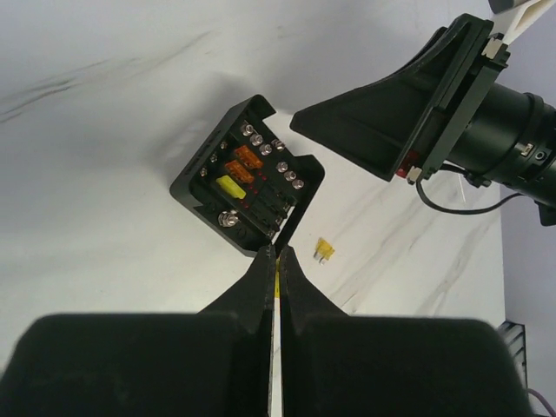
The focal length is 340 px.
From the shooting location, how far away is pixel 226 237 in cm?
24.3

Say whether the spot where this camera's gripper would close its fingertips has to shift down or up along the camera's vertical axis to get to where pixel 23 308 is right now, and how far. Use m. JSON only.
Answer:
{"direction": "down", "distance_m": 0.034}

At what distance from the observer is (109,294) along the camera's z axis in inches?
8.03

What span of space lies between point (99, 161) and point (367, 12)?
0.315 m

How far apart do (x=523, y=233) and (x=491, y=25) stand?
0.556 metres

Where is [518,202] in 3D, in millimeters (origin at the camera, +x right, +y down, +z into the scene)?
(432, -13, 608)

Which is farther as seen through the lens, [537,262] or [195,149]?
[537,262]

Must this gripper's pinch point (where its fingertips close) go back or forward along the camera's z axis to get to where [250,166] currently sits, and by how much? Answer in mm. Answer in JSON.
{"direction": "forward", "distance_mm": 83}

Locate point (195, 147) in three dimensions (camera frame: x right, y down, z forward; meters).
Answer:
(-0.058, -0.044, 0.239)

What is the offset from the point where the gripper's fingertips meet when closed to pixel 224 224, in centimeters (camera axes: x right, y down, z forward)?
(-3.0, -0.8, 8.0)

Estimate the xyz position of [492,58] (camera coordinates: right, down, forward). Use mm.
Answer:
(116, -82, 183)

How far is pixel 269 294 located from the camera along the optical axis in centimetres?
9.1

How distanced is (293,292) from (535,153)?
0.199 metres

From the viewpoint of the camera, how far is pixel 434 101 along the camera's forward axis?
0.199 m

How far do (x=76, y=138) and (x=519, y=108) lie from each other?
0.873 ft

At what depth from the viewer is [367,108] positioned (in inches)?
8.80

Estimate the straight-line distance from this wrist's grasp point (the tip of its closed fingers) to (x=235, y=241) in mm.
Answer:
95

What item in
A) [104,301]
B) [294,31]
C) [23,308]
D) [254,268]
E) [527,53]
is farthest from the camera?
[527,53]

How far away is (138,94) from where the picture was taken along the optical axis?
0.215 metres

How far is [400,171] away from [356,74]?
0.542ft

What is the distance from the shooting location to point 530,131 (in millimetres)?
204

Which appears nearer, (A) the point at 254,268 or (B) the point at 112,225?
(A) the point at 254,268

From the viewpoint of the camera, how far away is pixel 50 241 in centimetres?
18.6

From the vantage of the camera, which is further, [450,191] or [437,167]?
[450,191]

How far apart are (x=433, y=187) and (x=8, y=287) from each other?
440 mm

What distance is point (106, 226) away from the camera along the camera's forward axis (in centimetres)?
20.3

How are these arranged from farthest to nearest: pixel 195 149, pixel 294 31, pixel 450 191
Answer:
1. pixel 450 191
2. pixel 294 31
3. pixel 195 149
